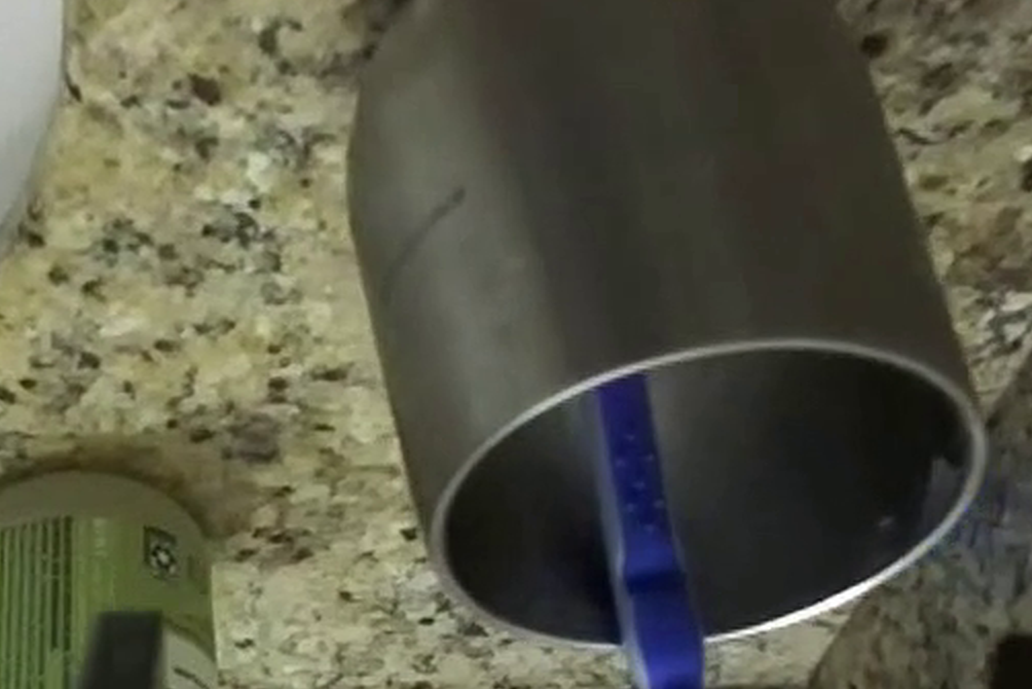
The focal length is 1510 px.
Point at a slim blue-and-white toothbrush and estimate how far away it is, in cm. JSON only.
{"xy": [658, 578], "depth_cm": 24.7}
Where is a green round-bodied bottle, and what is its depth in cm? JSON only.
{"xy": [23, 620], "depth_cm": 36.3}
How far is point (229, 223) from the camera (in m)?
0.329
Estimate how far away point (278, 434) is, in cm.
39.4
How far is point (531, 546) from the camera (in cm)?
25.4
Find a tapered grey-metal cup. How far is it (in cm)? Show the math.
Pixel: (619, 147)
Edges: (377, 346), (910, 198)
Span in pixels = sqrt((910 - 377)**2 + (346 - 198)**2) = 553 px
Real span ~ 8.6 cm
Distance from the camera = focal length * real span / span in pixels = 1510 * 8.6 / 553 = 23.5 cm
